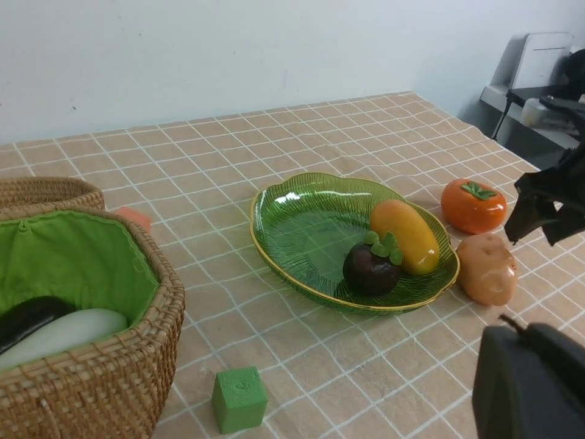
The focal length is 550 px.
**I want to know how far the side shelf at <499, 100> is from the point at <347, 100>. Measure in m.**
roughly 0.441 metres

**Tell me the distance from the viewpoint to the side shelf at <499, 100>. Measure in m.**
The camera is 1.306 metres from the side shelf at <499, 100>.

**Note to self: check how much farther the point at <484, 292> is from the camera than the point at <554, 338>. Measure in m.**
0.522 metres farther.

